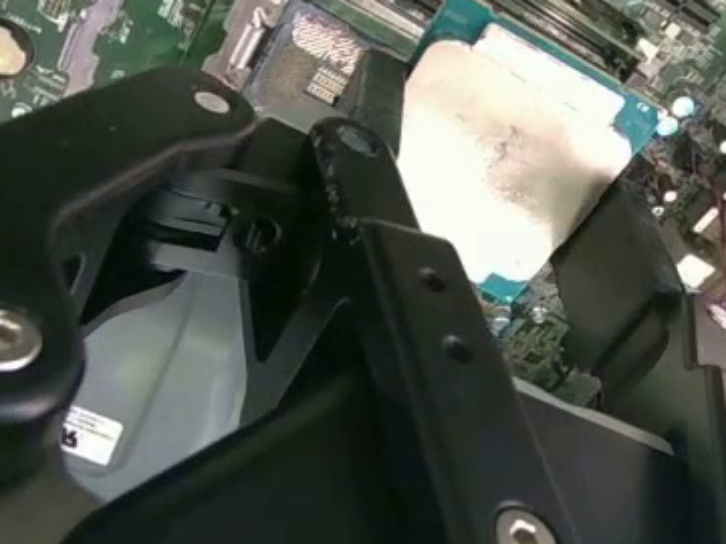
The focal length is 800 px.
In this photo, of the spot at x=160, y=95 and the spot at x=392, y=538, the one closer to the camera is the spot at x=392, y=538.
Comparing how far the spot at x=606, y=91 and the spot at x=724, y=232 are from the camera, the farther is the spot at x=724, y=232.
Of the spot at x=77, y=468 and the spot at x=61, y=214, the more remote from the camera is the spot at x=77, y=468.
